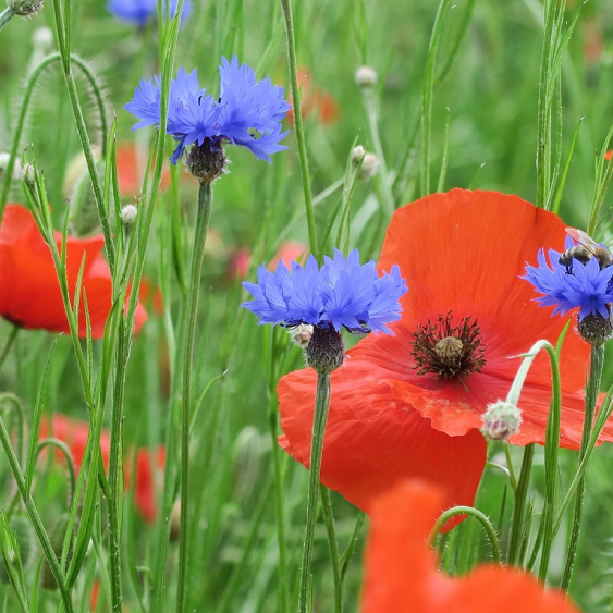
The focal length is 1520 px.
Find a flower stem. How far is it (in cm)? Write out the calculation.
Location: (584, 449)
Edge pixels: (566, 590), (599, 346)
Size in the image = √((599 - 566)² + (590 - 346)²) = 246 px
Physical size ≈ 5.2 cm
Distance = focal length × physical size / size in the image = 1520 × 5.2 / 246 = 32.1 cm
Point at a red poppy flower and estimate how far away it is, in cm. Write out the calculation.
Location: (454, 399)
Edge pixels: (350, 500), (539, 209)
Size in the image = √((539 - 350)² + (500 - 209)²) = 347 px
Physical size ≈ 8.5 cm
Distance = focal length × physical size / size in the image = 1520 × 8.5 / 347 = 37.2 cm
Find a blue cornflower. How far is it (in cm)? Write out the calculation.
Location: (217, 117)
Edge pixels: (125, 108), (282, 117)
Size in the image = √((282 - 125)² + (117 - 108)²) = 157 px
Physical size ≈ 3.5 cm
Distance = focal length × physical size / size in the image = 1520 × 3.5 / 157 = 33.9 cm
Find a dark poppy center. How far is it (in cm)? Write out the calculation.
Location: (449, 348)
Edge pixels: (413, 346), (482, 350)
Size in the image = √((482 - 413)² + (350 - 346)²) = 69 px
Physical size ≈ 1.7 cm
Distance = focal length × physical size / size in the image = 1520 × 1.7 / 69 = 37.4 cm
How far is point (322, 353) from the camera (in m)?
0.314
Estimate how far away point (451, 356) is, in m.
0.373
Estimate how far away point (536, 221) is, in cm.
37.0
